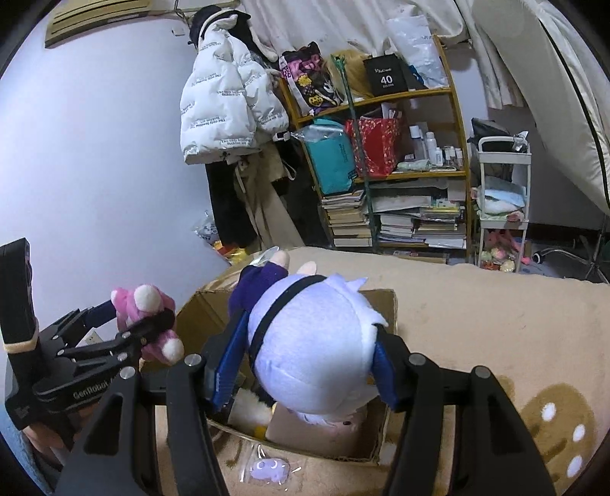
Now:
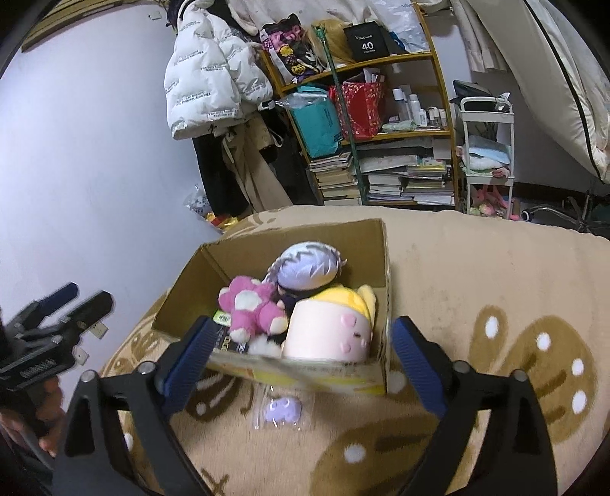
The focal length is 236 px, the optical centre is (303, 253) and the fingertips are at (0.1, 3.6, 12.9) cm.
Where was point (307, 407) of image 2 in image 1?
[296, 470]
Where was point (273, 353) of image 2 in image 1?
[262, 417]
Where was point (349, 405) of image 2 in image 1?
[338, 472]
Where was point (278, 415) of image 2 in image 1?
[264, 475]
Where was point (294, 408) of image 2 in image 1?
[281, 470]
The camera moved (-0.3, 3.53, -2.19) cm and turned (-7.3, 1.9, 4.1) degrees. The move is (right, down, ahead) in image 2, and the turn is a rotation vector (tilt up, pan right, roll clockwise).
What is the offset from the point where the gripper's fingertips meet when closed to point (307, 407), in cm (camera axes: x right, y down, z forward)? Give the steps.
Match in image 1: (296, 470)
Lens distortion: too large to triangulate
Estimated depth ≈ 21.4 cm
Right of the camera ≈ 0.4 cm
Down from the camera ≈ 16.5 cm
Offset = (right, down, depth) − fingertips = (0.4, 16.5, 21.4) − (0.1, 3.6, 12.9) = (0.3, 12.9, 8.5) cm
Would closing now pinch that exact spot? no
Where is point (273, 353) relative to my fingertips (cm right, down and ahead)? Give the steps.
Match in image 1: (262, 417)
Lens distortion: too large to triangulate
Estimated depth ≈ 23.6 cm
Right of the camera ≈ -3.2 cm
Down from the camera ≈ 10.8 cm
Offset = (right, down, depth) − fingertips = (-3.2, 10.8, 23.6) − (0.1, 3.6, 12.9) = (-3.3, 7.2, 10.7) cm
Would closing now pinch that exact spot? no
